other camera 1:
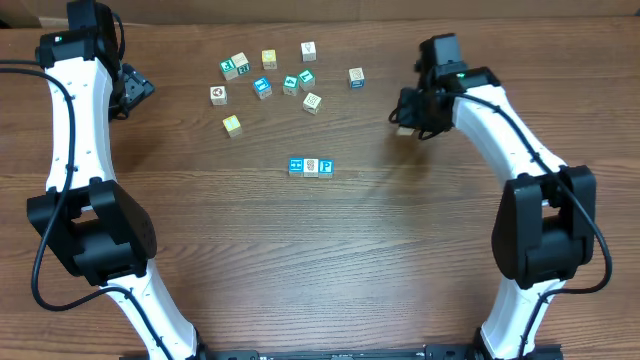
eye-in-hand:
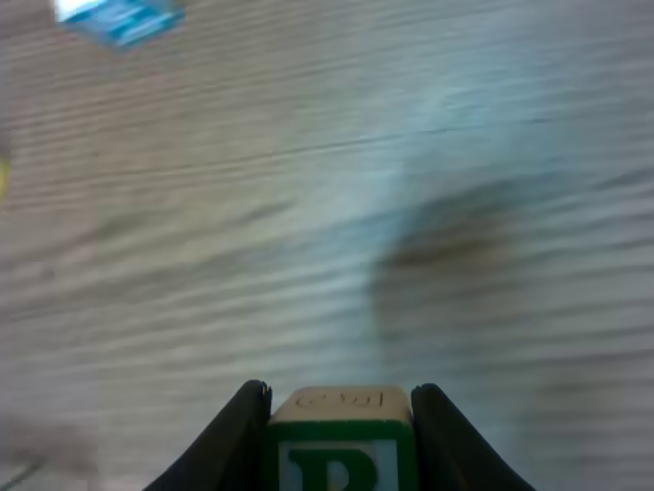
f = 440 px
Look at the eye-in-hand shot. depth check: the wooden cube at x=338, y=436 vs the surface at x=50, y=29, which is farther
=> the surface at x=50, y=29
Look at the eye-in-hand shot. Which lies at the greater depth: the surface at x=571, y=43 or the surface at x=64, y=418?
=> the surface at x=64, y=418
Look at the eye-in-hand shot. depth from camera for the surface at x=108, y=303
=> 20.3 centimeters
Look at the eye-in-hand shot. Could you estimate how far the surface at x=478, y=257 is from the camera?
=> 15.6 centimeters
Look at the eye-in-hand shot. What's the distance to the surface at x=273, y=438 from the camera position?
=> 7.7 centimeters
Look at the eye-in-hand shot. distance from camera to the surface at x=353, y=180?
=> 16.6 centimeters
